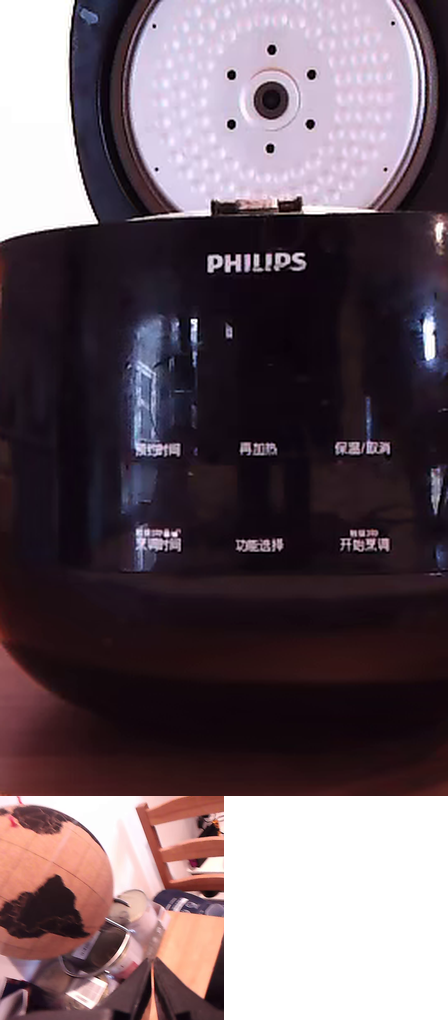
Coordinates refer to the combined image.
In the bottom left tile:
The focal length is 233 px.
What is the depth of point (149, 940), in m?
0.590
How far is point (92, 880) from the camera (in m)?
0.362
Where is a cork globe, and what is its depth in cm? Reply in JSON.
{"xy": [37, 883], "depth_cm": 30.9}
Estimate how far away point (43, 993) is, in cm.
52.9
